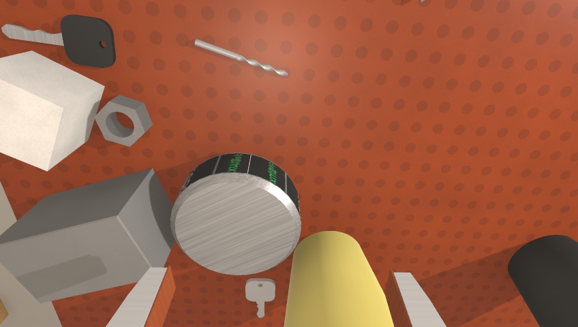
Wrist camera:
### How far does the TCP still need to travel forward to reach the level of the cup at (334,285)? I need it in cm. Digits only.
5.2

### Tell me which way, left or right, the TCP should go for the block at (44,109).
left

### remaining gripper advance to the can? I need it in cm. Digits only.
7.7

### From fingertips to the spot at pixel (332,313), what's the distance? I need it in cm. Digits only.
8.2

